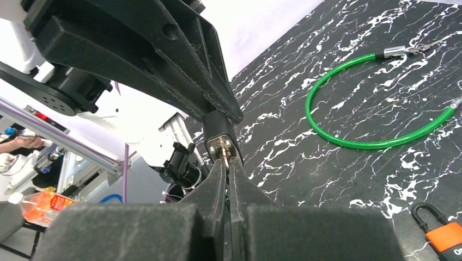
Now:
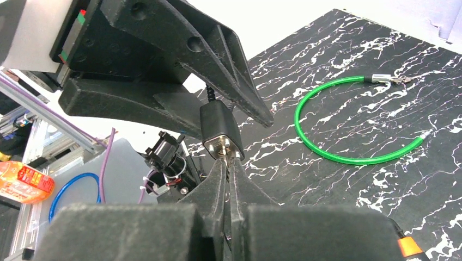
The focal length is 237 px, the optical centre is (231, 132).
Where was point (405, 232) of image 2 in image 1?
[448, 218]
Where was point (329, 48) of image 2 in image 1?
[334, 32]
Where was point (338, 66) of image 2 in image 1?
[346, 48]
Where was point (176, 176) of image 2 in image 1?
[192, 187]
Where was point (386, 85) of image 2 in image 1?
[402, 58]
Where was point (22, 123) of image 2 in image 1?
[55, 156]
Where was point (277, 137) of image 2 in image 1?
[289, 132]
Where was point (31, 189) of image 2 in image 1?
hidden
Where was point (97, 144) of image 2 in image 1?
[118, 166]
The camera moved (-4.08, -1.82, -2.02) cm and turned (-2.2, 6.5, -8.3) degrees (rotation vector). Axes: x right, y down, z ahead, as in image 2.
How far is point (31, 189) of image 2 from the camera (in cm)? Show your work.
Match in image 1: hidden, so can't triangulate
Depth ≈ 70.8 cm
